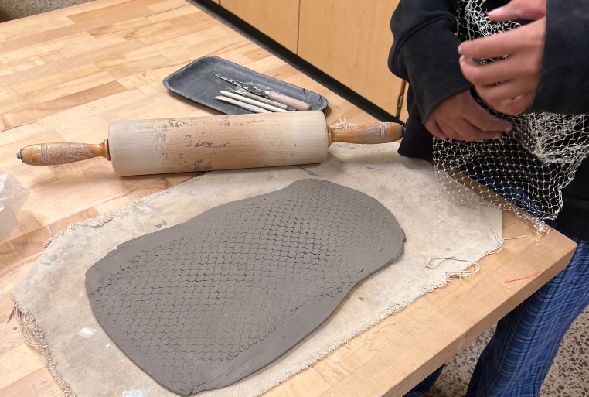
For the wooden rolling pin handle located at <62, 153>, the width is 3 cm.
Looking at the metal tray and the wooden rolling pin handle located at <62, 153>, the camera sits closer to the wooden rolling pin handle.
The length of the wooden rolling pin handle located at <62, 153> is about 14 cm.
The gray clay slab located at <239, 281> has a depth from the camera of 99 cm.
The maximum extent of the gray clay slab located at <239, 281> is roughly 41 cm.
